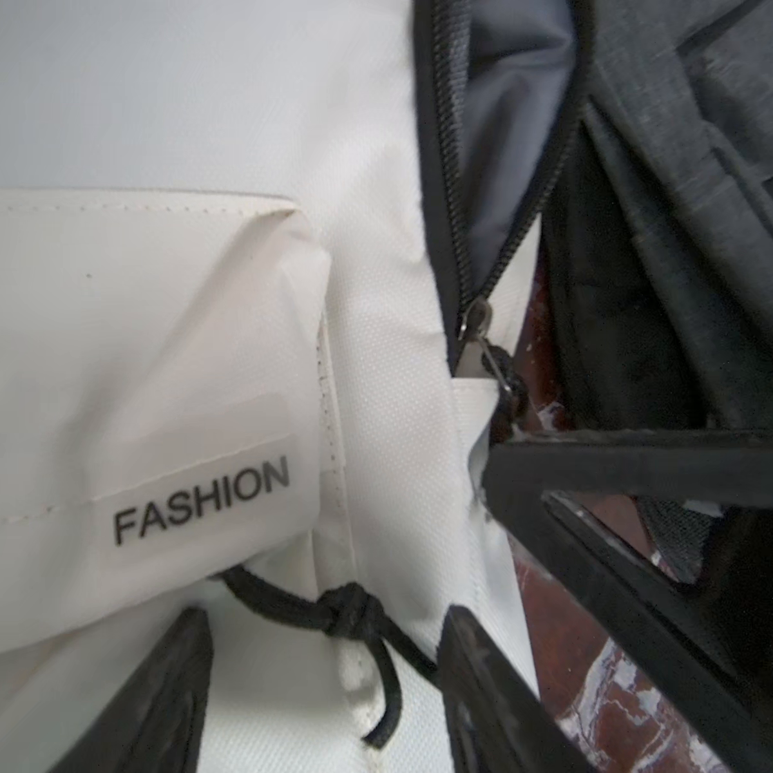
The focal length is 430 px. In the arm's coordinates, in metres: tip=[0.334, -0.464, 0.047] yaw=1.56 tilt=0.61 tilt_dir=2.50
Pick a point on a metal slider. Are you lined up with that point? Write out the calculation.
Metal slider: at (480, 321)
Going straight down, the gripper lands at: (320, 622)
Gap right in the image ~ 0.039 m
Gap up in the image ~ 0.065 m
Image right, in the arm's axes = (cos(yaw), sin(yaw)) = (cos(1.56), sin(1.56)) = (0.011, 1.000)
Image up, in the arm's axes = (-sin(yaw), cos(yaw)) = (-1.000, 0.011)
Move = gap right * image right + gap up * image up = 0.039 * (0.011, 1.000) + 0.065 * (-1.000, 0.011) = (-0.065, 0.040) m
Target = tip + move = (0.334, -0.464) + (-0.065, 0.040) = (0.269, -0.424) m
Length of the move = sqrt((-0.065)**2 + 0.040**2) = 0.076 m
Lined up (within 0.02 m)? 0.076 >= 0.02, so no
